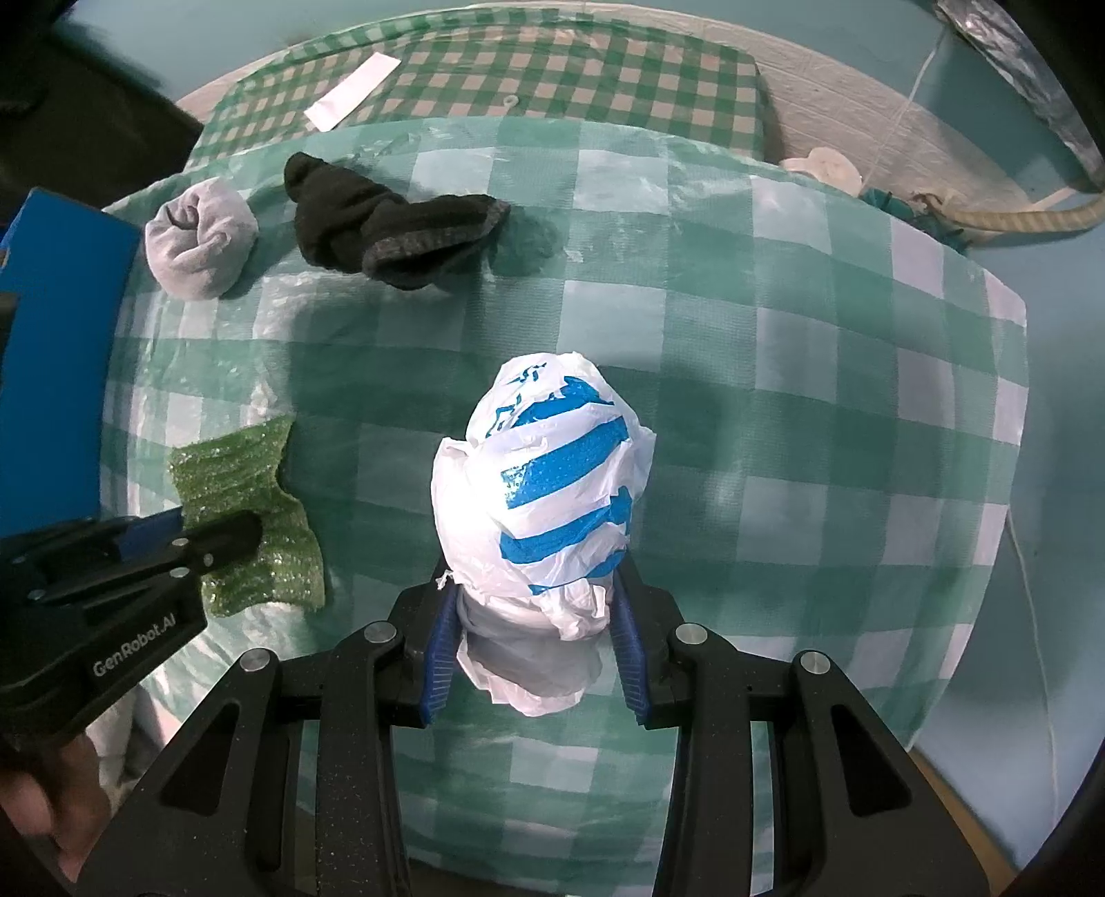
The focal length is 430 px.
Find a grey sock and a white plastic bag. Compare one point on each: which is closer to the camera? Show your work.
Grey sock: pixel (201, 238), depth ≈ 12.7 cm
White plastic bag: pixel (535, 496), depth ≈ 8.1 cm
Depths: 8.1 < 12.7
Answer: white plastic bag
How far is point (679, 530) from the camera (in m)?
0.138
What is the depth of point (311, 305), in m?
0.157
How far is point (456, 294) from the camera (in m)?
0.148
